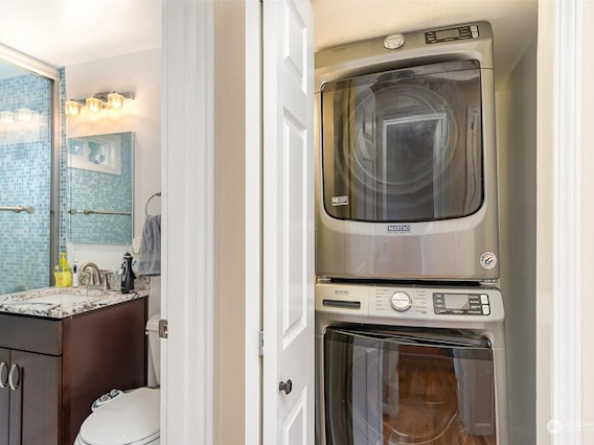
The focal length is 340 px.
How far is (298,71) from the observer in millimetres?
1010

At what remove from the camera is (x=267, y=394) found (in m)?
0.79

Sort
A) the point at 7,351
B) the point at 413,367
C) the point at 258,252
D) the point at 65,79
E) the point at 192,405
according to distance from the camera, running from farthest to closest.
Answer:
the point at 65,79 > the point at 7,351 > the point at 413,367 > the point at 192,405 > the point at 258,252

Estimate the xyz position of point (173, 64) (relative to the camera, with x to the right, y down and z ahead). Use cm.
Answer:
(-37, -47, 100)

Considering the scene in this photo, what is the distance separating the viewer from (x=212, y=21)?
3.38 ft

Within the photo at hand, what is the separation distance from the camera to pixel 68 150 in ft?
7.76

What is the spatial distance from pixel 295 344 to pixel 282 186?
18.2 inches

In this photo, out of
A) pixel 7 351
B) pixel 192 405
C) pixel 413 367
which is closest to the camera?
pixel 192 405

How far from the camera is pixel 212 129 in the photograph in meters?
1.04

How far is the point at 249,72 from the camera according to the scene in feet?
2.61

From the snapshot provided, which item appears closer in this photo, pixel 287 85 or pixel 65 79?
pixel 287 85

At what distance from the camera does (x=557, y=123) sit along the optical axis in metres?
0.76

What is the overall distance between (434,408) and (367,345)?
0.30 metres

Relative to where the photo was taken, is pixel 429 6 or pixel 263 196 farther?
pixel 429 6

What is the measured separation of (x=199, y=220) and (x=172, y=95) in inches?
15.2

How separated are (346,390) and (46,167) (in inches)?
99.0

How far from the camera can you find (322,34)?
1.35m

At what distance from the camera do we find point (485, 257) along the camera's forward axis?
1.18 meters

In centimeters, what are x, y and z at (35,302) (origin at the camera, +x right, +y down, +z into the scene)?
(-150, 46, 189)

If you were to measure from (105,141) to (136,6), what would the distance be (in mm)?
896

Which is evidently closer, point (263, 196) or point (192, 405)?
point (263, 196)

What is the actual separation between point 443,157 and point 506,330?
0.93 meters

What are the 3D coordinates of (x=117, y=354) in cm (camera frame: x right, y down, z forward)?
(-103, 76, 191)
